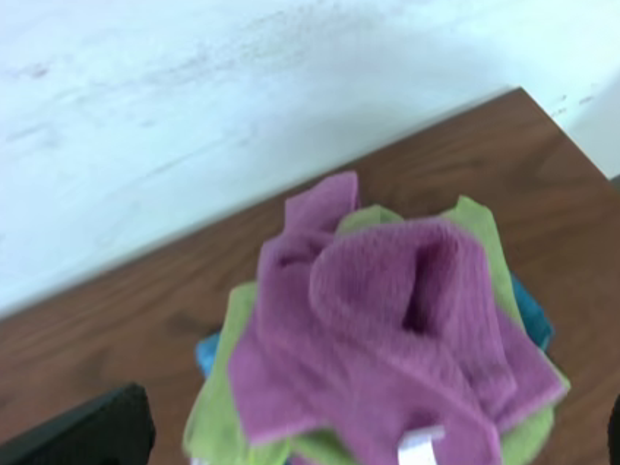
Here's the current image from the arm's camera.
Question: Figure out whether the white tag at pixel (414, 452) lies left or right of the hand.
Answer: Right

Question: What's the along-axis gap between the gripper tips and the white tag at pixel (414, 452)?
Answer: Approximately 10.6 centimetres

